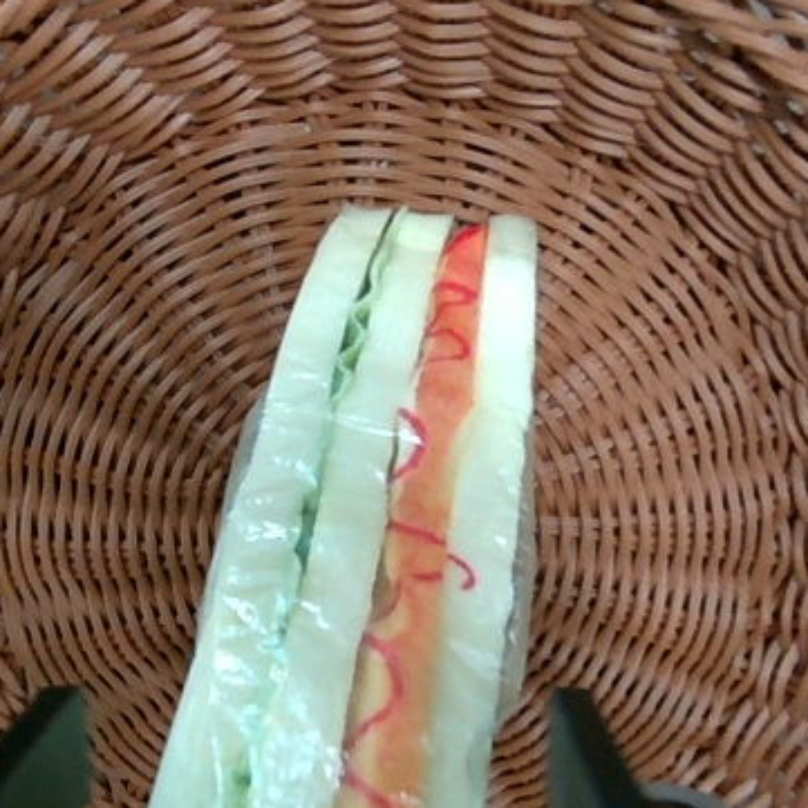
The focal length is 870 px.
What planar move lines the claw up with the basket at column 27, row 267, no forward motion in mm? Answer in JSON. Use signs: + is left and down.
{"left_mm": 80, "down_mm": -83}
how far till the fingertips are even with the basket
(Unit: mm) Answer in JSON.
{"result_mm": 74}
